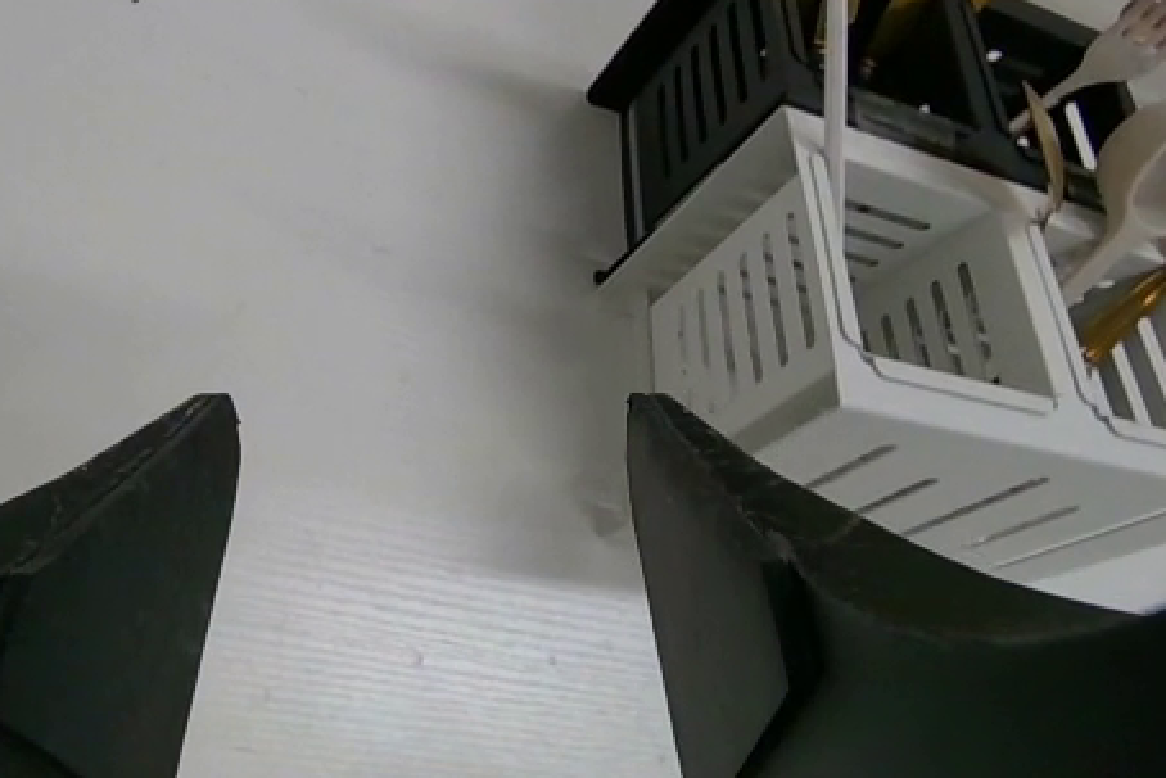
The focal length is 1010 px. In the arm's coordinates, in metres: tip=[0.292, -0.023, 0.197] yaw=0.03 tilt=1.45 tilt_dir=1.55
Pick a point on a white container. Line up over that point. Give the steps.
White container: at (1008, 432)
Going straight down, the gripper lands at: (203, 668)
Gap right in the picture ~ 0.200 m
Gap up in the picture ~ 0.054 m
Picture right, in the arm's axes = (cos(yaw), sin(yaw)) = (cos(0.03), sin(0.03)) = (1.000, 0.030)
Picture up, in the arm's axes = (-sin(yaw), cos(yaw)) = (-0.030, 1.000)
Move = gap right * picture right + gap up * picture up = 0.200 * (1.000, 0.030) + 0.054 * (-0.030, 1.000) = (0.198, 0.060) m
Target = tip + move = (0.292, -0.023) + (0.198, 0.060) = (0.490, 0.037) m
Distance to move = sqrt(0.198**2 + 0.060**2) = 0.207 m
Lined up to begin with (within 0.02 m)? 0.207 >= 0.02, so no
